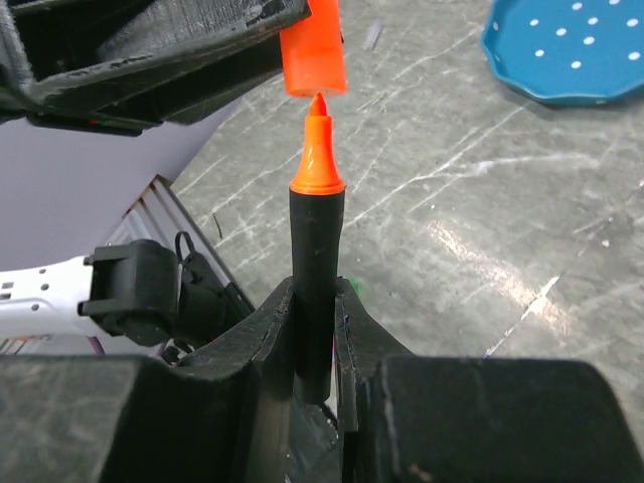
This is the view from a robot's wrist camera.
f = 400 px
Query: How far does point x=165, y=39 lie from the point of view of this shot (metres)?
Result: Close to 0.115 m.
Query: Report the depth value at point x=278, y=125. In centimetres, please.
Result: I'd say 54.4 cm.
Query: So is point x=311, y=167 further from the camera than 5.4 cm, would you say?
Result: Yes
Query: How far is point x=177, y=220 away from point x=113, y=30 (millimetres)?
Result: My estimate is 484 mm.
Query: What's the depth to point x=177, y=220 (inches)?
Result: Roughly 22.6 in.
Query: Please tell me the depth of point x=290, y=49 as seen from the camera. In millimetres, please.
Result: Approximately 114 mm.
